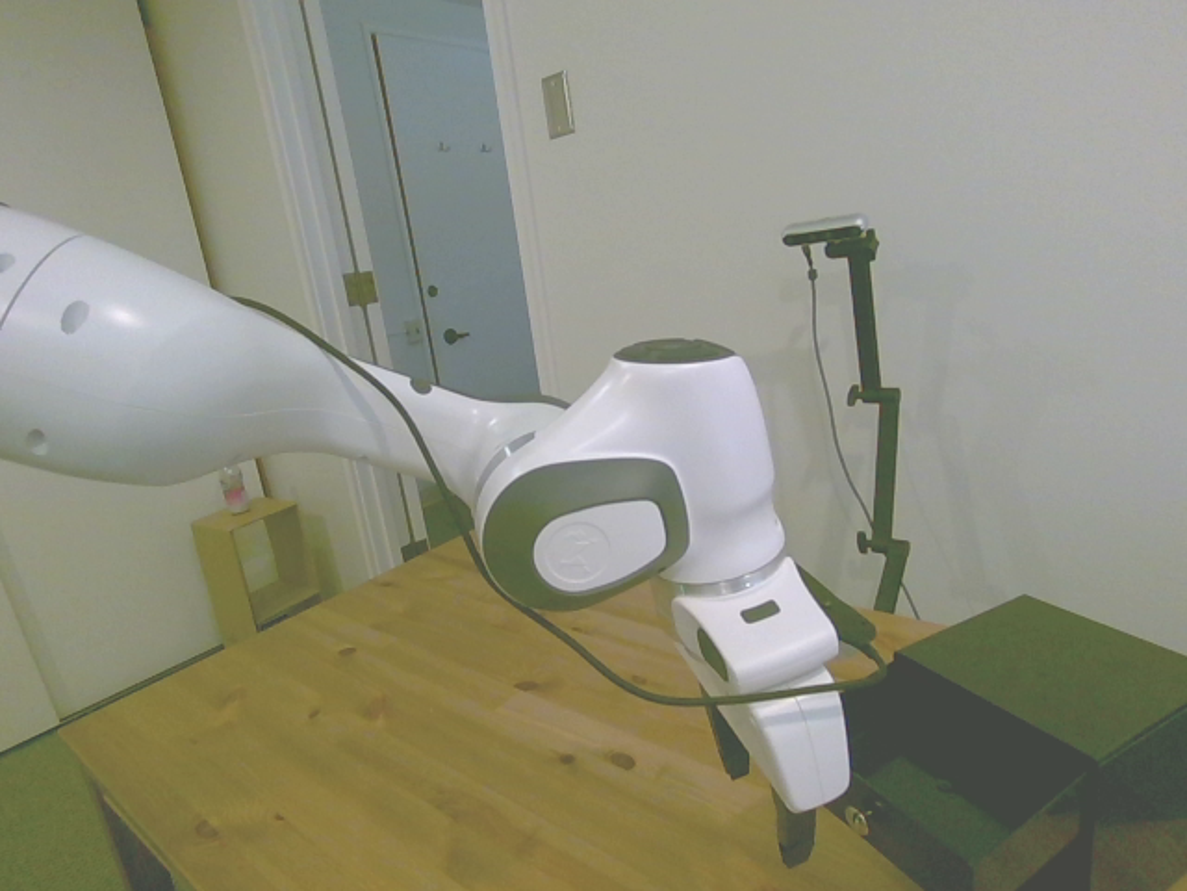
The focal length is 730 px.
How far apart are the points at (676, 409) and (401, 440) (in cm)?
18.2
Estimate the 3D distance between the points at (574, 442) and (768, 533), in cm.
12.8
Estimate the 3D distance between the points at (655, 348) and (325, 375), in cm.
19.0
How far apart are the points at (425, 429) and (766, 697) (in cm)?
25.6
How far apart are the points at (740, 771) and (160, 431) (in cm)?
46.1
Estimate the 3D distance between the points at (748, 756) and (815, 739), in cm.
18.8
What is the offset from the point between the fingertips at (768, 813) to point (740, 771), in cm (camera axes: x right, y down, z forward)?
-1.3, -1.5, 3.6
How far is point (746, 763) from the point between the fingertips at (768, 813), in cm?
4.2
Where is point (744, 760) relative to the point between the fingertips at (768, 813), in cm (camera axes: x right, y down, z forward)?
-1.0, -2.4, 3.4
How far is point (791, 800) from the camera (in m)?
0.393
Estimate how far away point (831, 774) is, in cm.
39.1
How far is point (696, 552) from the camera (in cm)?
40.7
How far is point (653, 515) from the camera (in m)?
0.376
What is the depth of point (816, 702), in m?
0.386
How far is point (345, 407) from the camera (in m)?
0.438
